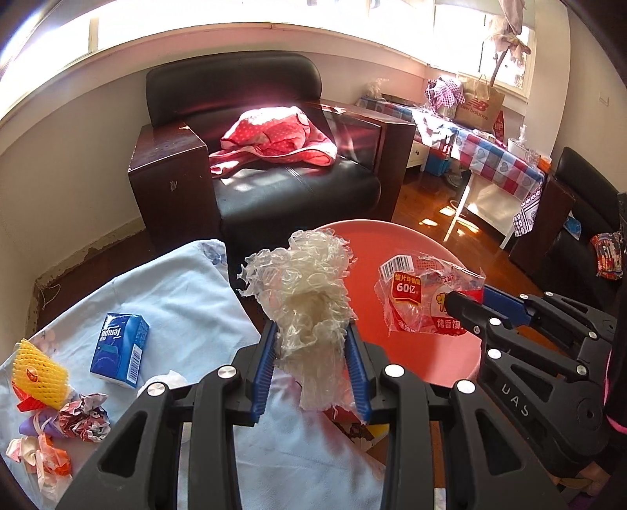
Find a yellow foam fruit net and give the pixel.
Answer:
(39,369)

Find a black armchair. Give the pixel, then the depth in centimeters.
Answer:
(267, 165), 74.4 centimeters

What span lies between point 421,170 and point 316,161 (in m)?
1.377

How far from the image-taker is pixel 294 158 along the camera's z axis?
757 millimetres

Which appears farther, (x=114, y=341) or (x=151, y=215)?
(x=151, y=215)

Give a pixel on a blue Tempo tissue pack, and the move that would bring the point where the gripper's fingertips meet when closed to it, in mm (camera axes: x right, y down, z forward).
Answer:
(120, 345), offset (-182, 41, 38)

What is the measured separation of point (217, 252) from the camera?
0.311m

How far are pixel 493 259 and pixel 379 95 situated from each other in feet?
4.379

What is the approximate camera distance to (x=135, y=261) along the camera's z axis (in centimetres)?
92.4

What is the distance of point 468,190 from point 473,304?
138.3cm

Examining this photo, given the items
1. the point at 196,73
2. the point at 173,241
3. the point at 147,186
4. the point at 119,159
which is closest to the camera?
the point at 147,186

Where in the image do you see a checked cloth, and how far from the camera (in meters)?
(498, 157), 0.871 meters

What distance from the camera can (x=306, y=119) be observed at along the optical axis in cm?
80.5

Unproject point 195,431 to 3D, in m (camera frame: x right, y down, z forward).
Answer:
(-0.031, 0.044, 0.048)

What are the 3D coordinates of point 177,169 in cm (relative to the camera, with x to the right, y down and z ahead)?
(-27.6, -19.9, 41.6)

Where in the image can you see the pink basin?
(415, 345)

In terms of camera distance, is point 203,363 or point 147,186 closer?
point 203,363

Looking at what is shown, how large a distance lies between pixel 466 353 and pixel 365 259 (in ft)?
0.565

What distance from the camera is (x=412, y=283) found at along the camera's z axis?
14.9cm

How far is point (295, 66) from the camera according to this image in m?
0.829

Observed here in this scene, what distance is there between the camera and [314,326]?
0.353 ft

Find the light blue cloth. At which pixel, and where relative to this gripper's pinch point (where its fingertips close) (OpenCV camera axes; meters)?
[188, 314], offset (-0.128, 0.016, 0.096)

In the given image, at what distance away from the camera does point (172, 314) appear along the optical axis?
22.7 centimetres
